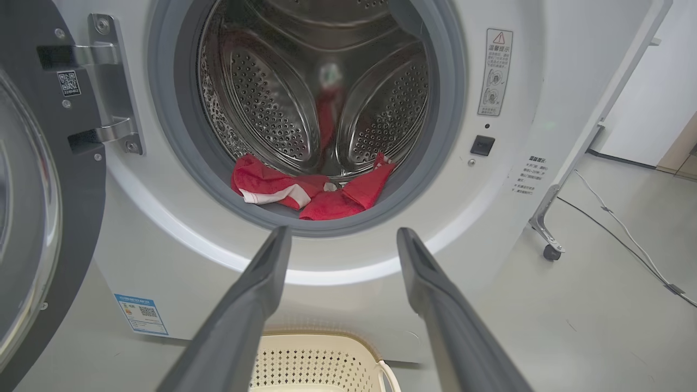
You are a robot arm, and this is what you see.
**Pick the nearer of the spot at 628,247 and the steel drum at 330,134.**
steel drum at 330,134

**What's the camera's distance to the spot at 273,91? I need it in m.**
0.593

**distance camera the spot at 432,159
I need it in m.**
0.293

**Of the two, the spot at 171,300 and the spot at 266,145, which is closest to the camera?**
spot at 171,300

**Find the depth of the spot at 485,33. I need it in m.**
0.231

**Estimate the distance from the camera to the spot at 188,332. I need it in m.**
0.460

